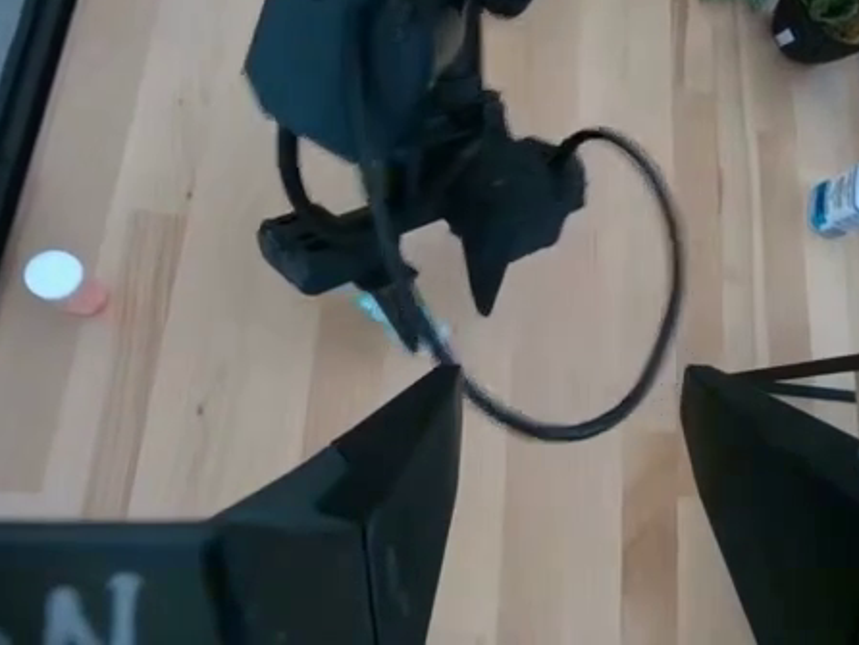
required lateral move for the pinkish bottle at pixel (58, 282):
left
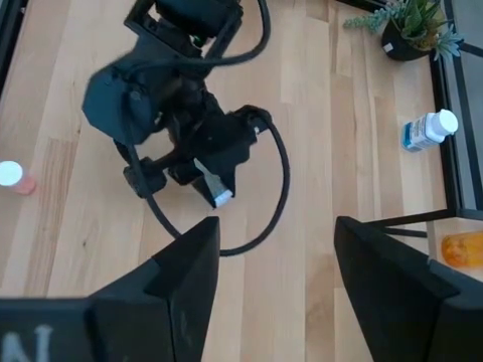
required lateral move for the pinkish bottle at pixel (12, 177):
left
